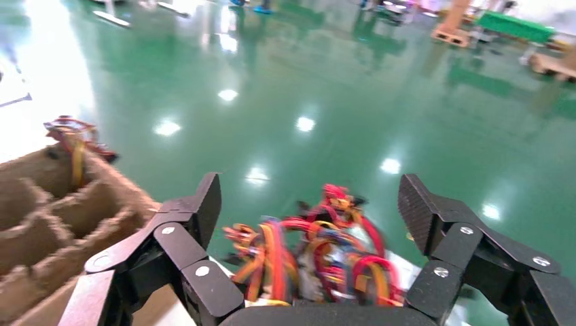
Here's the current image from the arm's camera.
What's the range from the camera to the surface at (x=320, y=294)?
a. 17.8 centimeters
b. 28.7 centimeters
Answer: b
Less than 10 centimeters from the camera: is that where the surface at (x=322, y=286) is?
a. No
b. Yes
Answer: a
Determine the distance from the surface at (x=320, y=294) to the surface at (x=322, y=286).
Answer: 0.8 centimeters
